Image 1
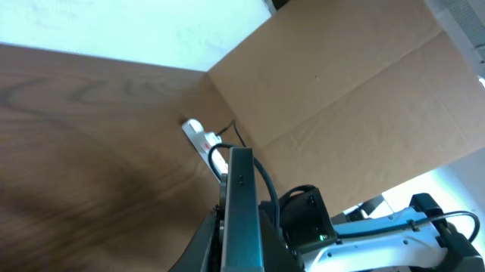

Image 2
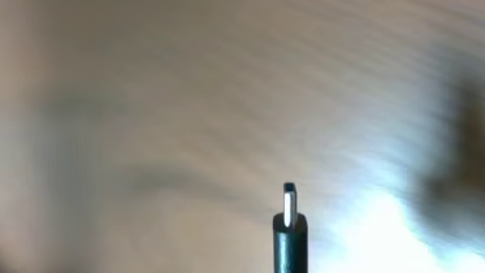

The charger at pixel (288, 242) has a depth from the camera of 3.3 in.
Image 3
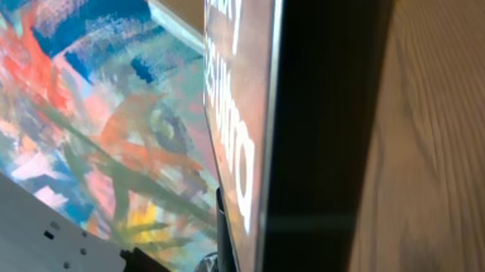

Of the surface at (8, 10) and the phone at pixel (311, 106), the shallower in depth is the phone at pixel (311, 106).
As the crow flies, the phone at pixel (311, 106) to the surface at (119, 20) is 33.6 in.
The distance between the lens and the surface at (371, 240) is 14.6 in.
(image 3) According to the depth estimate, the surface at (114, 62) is 35.0 in from the camera.
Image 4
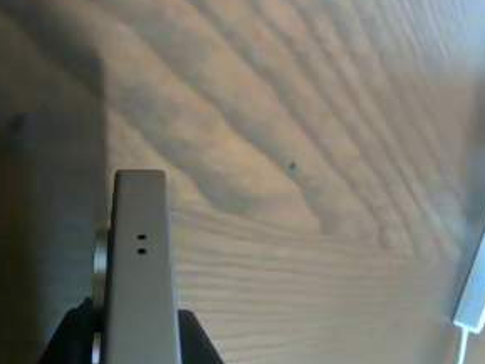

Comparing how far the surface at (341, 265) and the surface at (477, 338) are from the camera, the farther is the surface at (477, 338).
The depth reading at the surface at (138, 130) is 4.5 in.
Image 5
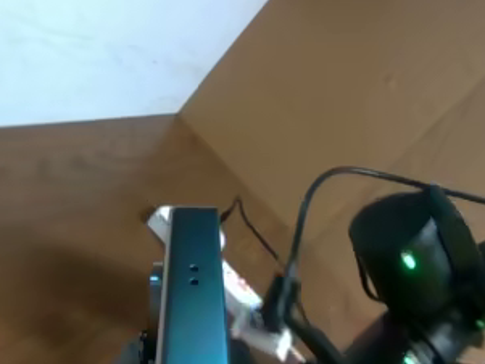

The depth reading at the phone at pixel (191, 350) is 3.2 in.
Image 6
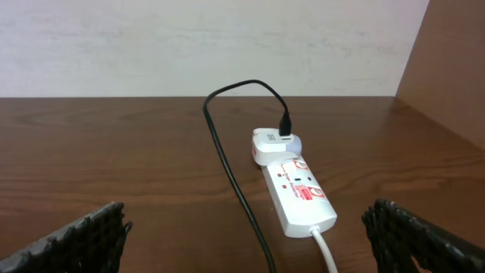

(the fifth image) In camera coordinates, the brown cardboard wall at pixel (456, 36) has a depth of 38.5 in.
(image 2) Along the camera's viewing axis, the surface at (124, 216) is 9.5 in out.
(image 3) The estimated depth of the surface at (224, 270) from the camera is 3.3 in.
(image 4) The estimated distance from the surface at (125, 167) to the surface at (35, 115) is 1.1 in.
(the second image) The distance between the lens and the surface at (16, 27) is 12.5 in.
